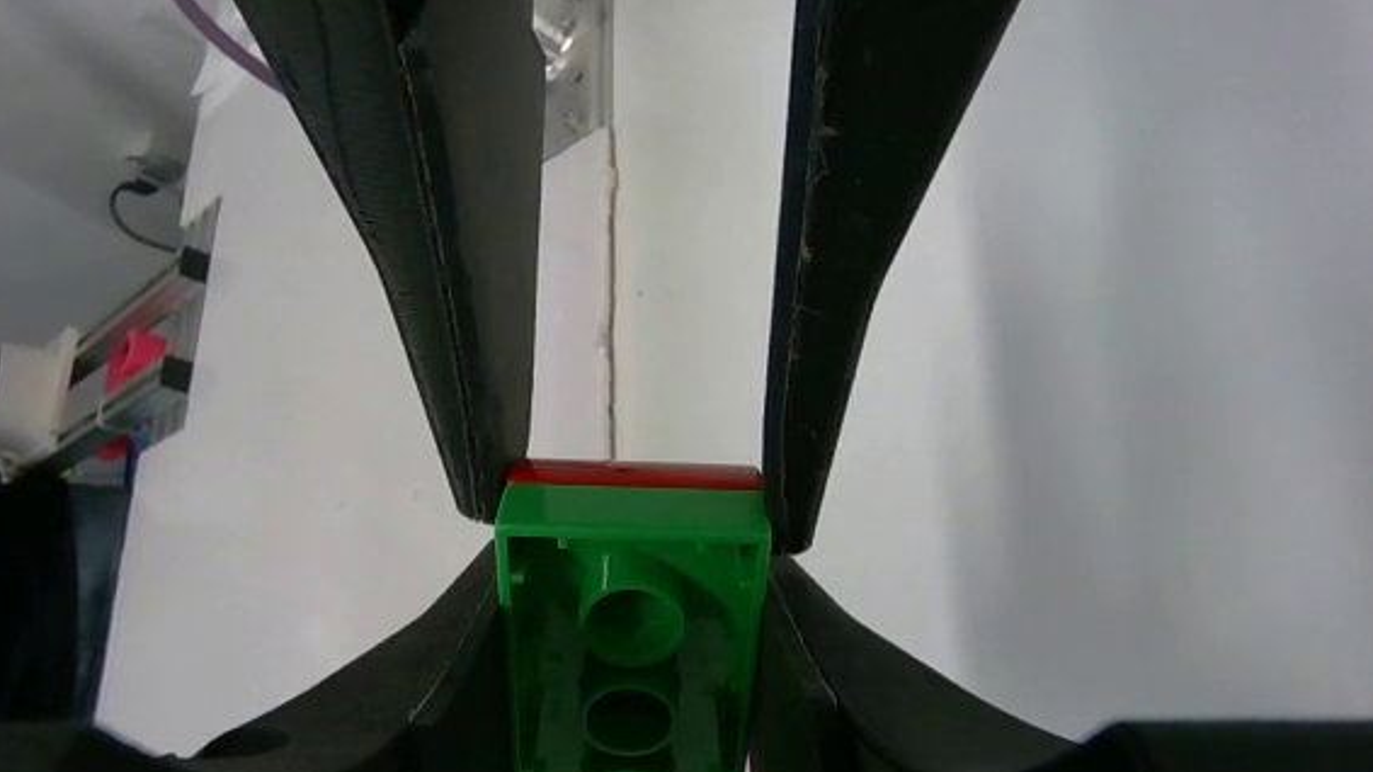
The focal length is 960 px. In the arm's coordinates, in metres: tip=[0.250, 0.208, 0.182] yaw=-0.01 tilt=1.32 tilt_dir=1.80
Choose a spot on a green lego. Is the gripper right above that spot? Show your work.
Green lego: pixel (634, 588)
Spot straight below the gripper: (1074, 676)
Offset right in the picture: about 0.024 m (as if seen from straight overhead; perspective puts the point's pixel left of the landing spot)
Offset up in the picture: about -0.011 m (as if seen from straight overhead; perspective puts the point's pixel above the landing spot)
Picture right, in the arm's axes = (cos(yaw), sin(yaw)) = (cos(-0.01), sin(-0.01)) = (1.000, -0.010)
Picture up, in the arm's axes = (-sin(yaw), cos(yaw)) = (0.010, 1.000)
Move = offset right * picture right + offset up * picture up = 0.024 * (1.000, -0.010) + (-0.011) * (0.010, 1.000) = (0.024, -0.011) m
Target = tip + move = (0.250, 0.208) + (0.024, -0.011) = (0.274, 0.197) m
Distance to move = sqrt(0.024^2 + (-0.011)^2) = 0.026 m
Lined up (within 0.02 m)? 0.026 >= 0.02, so no
